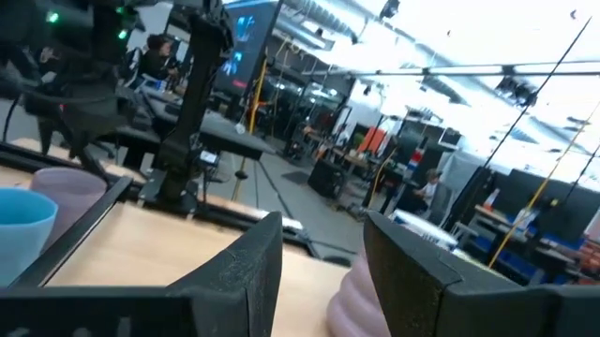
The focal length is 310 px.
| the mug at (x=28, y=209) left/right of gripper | left |
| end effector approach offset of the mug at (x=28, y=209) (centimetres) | 23.1 |
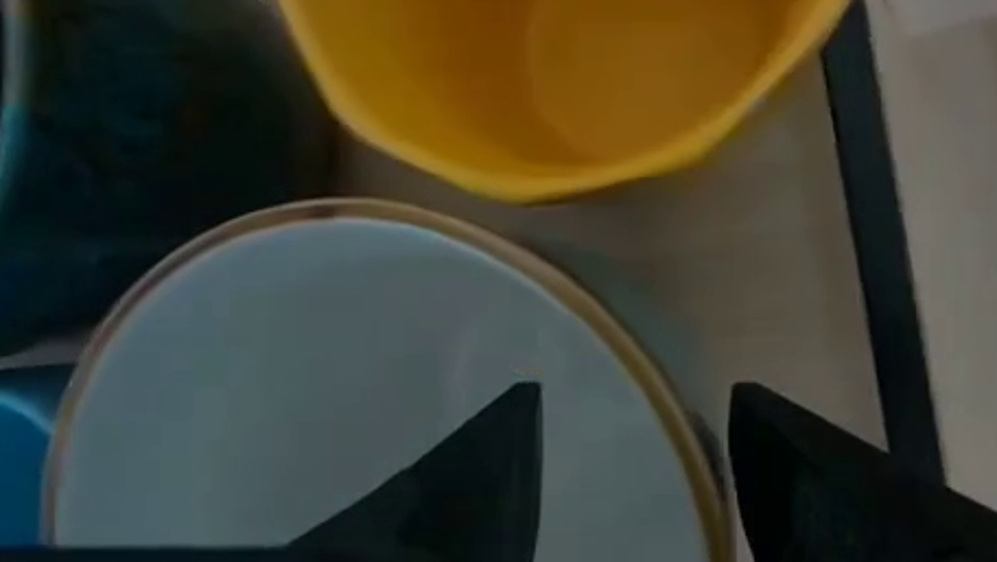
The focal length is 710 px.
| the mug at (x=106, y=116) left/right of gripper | left |
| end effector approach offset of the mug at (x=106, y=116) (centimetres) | 2.2 |
